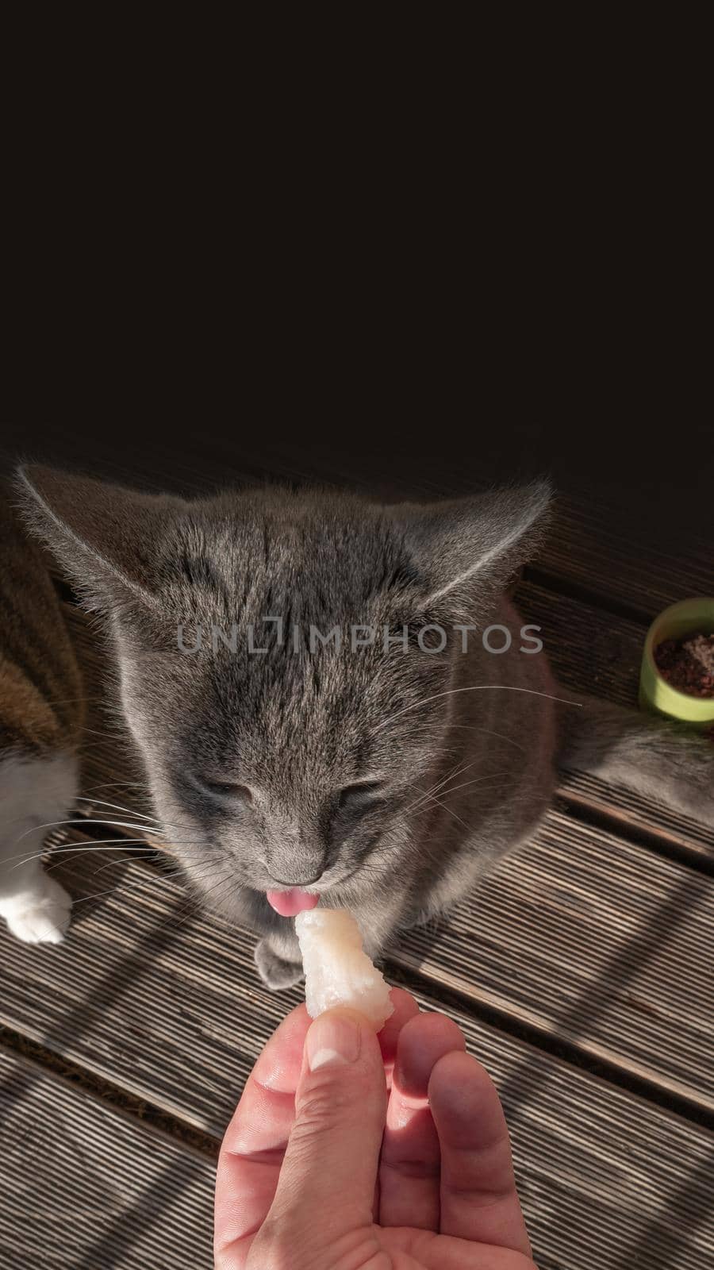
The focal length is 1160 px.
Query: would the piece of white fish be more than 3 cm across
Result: Nope
